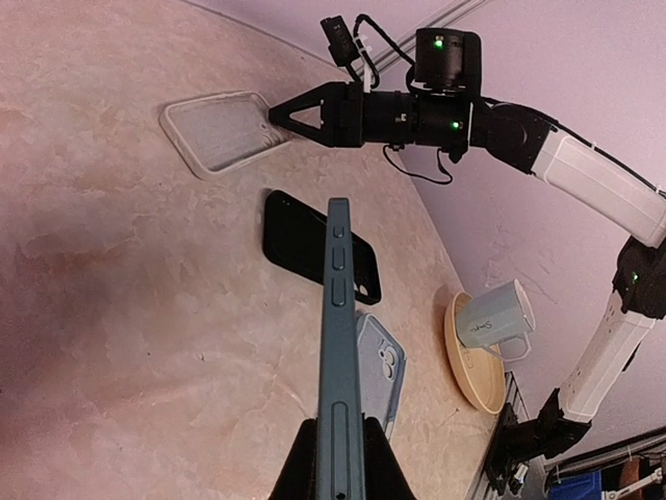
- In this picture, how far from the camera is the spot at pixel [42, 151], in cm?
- approximately 17.5 cm
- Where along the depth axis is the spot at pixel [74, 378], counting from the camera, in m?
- approximately 0.147 m
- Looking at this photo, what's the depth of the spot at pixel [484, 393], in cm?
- approximately 52.2 cm
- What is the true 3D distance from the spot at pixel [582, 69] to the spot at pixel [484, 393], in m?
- approximately 0.628 m
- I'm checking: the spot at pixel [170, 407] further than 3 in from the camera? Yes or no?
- yes
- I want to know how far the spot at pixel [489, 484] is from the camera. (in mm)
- approximately 426 mm
